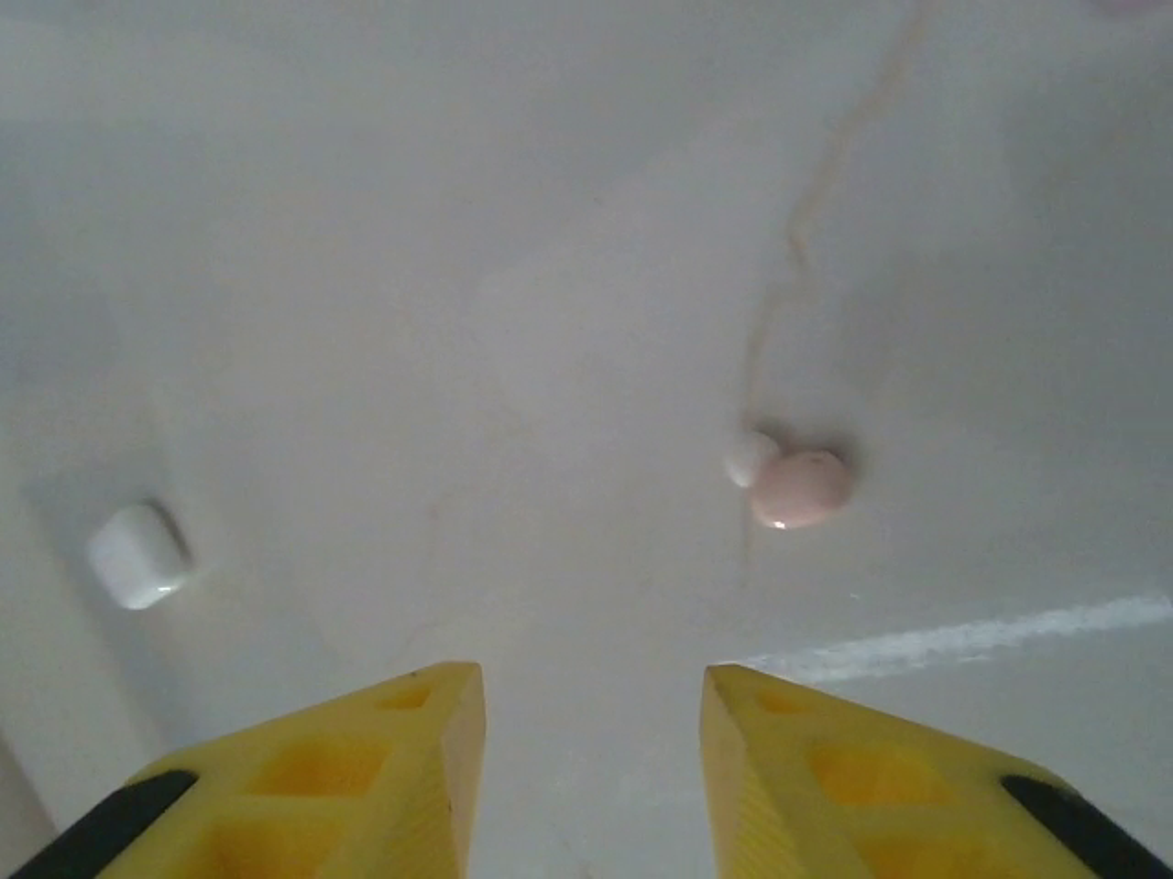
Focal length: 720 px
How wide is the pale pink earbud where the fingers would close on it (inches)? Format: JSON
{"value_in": 0.7}
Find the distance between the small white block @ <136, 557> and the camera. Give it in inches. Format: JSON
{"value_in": 12.6}
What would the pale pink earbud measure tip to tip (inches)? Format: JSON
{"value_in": 1.1}
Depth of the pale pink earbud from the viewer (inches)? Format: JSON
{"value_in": 6.1}
